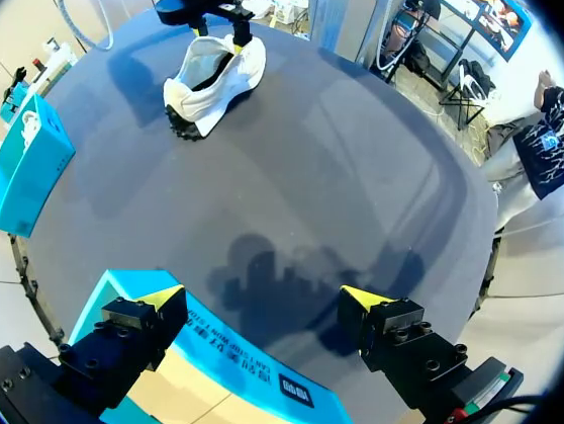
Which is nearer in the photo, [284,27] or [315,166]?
[315,166]

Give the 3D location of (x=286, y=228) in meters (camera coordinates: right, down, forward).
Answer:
(0.007, 0.025, 0.329)

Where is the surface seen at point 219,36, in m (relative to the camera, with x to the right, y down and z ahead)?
(-0.167, -0.508, 0.446)

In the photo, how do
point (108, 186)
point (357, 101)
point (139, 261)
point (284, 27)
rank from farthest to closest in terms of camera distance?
point (284, 27)
point (357, 101)
point (108, 186)
point (139, 261)

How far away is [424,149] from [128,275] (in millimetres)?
580

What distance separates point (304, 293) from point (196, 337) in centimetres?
17.2

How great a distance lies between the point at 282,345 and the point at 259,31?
0.756 metres

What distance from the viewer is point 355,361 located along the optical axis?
0.930 feet

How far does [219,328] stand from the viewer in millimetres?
254

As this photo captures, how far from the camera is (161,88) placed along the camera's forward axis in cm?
38.4

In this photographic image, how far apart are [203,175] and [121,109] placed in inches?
12.41

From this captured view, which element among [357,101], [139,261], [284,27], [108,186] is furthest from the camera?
[284,27]

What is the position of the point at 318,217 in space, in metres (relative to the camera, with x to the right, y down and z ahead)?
(0.059, 0.008, 0.337)

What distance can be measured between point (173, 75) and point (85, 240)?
0.432 metres

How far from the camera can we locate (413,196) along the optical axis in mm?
362

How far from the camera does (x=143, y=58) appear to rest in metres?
0.417

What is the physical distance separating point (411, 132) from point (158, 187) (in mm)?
542

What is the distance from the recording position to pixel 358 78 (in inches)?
16.88

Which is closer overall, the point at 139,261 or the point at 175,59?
the point at 139,261

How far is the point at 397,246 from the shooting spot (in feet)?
1.104

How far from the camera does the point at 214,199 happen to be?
331 millimetres

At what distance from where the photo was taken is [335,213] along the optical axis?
34.1 centimetres
